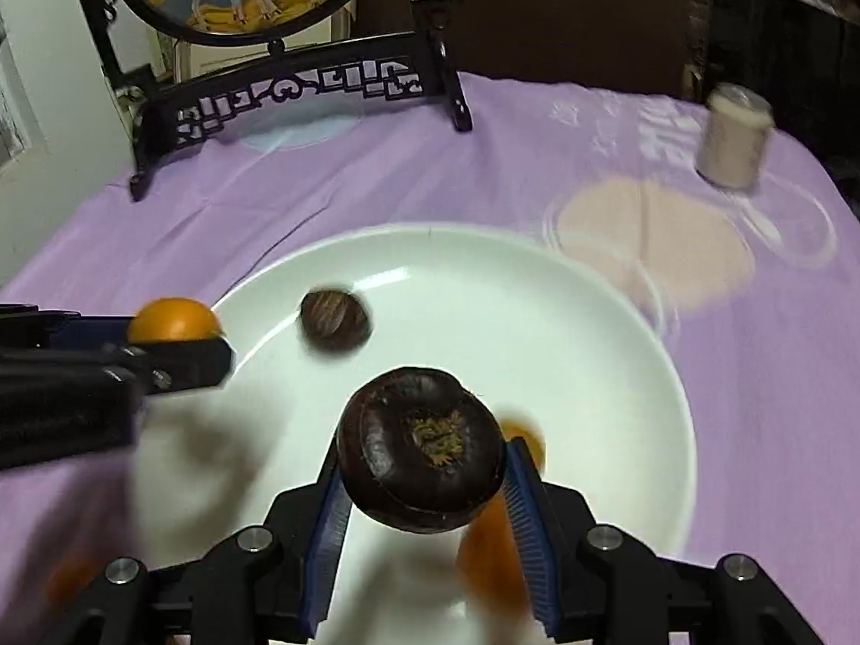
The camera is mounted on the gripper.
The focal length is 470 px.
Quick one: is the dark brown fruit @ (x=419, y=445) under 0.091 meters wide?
yes
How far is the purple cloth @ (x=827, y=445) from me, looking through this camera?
That's 18.3 centimeters.
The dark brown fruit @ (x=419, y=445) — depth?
The dark brown fruit @ (x=419, y=445) sits about 10.4 centimeters away.
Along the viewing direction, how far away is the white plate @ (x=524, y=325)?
The depth is 25.0 centimeters.
